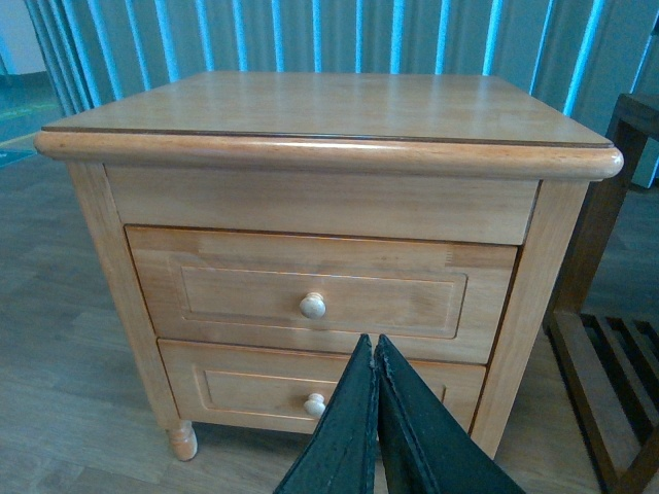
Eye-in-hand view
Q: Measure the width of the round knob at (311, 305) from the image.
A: 1.0 inches
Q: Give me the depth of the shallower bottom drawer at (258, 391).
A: 19.8 inches
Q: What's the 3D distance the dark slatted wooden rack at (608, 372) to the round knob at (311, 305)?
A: 24.8 inches
